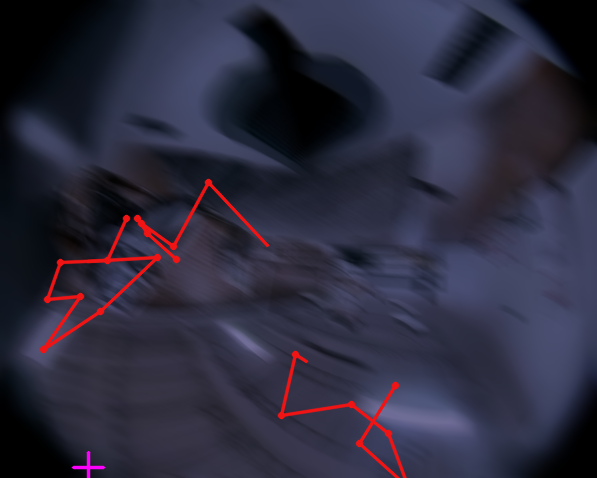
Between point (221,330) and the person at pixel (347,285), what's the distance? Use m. 3.99 meters
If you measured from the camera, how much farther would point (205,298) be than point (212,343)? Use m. 0.48 meters
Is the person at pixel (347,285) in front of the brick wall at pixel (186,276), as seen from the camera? Yes
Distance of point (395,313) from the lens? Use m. 4.86 meters
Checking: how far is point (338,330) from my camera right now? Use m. 4.31 meters
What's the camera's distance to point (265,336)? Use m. 3.54 meters
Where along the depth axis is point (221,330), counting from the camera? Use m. 3.40 meters
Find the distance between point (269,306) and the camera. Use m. 4.82 meters
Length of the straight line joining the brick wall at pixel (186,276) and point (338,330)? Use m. 4.87 meters
